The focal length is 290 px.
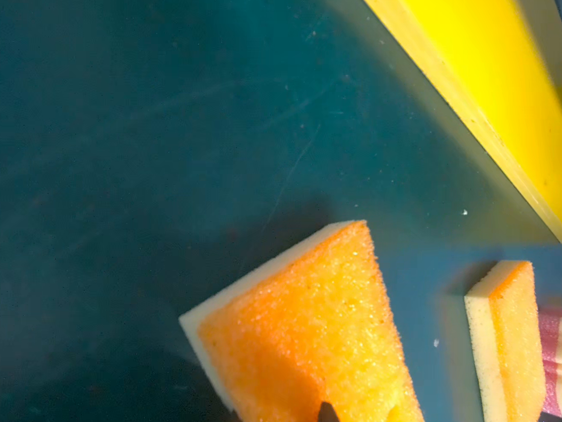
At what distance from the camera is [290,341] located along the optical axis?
0.267 feet

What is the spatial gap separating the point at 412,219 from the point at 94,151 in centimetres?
15.1

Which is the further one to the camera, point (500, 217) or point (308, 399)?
point (500, 217)

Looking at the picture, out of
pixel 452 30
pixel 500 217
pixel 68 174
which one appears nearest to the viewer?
pixel 68 174

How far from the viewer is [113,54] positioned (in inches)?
3.35

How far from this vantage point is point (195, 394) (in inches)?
3.28

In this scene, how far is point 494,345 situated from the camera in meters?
0.18

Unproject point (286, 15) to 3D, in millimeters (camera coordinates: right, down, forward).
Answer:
(2, -69, 124)

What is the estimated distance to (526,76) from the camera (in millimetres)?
259

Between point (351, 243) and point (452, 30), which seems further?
point (452, 30)

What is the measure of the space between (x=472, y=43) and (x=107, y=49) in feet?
0.70

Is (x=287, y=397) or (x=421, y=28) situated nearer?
(x=287, y=397)

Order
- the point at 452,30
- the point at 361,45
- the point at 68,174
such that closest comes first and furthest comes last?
the point at 68,174, the point at 361,45, the point at 452,30

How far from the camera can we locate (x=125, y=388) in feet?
0.24

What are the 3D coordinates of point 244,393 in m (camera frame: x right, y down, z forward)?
(-0.010, 0.047, 0.073)

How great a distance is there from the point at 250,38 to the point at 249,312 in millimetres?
90

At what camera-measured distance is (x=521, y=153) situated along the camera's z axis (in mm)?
241

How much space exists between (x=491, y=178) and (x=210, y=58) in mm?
234

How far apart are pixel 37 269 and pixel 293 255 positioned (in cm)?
6.8

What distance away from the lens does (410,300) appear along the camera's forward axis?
0.15 m

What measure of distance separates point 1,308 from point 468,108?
0.798 ft

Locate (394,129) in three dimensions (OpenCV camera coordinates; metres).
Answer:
(0.061, -0.039, 0.161)

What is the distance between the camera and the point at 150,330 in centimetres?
7.9
